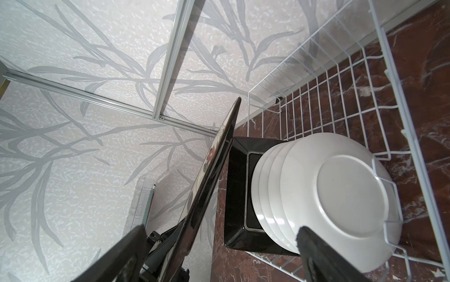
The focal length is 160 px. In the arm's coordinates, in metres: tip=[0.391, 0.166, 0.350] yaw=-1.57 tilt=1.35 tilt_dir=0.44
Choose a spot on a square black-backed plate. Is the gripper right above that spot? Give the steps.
Square black-backed plate: at (246, 236)
Going straight down, the gripper lands at: (431, 247)
Gap right in the picture ≈ -0.180 m
Gap up in the picture ≈ 0.022 m
Picture right, in the arm's axes = (cos(yaw), sin(yaw)) = (cos(-1.57), sin(-1.57)) = (0.001, -1.000)
Picture up, in the arm's axes = (-sin(yaw), cos(yaw)) = (1.000, 0.001)
Move = gap right × picture right + gap up × picture up = -0.180 × (0.001, -1.000) + 0.022 × (1.000, 0.001) = (0.022, 0.180) m
New position = tip + move = (0.391, 0.166) + (0.022, 0.180) = (0.413, 0.346) m
Length of the move = √(0.022² + 0.180²) = 0.181 m
Lined up (within 0.02 m)? 0.181 ≥ 0.02, so no
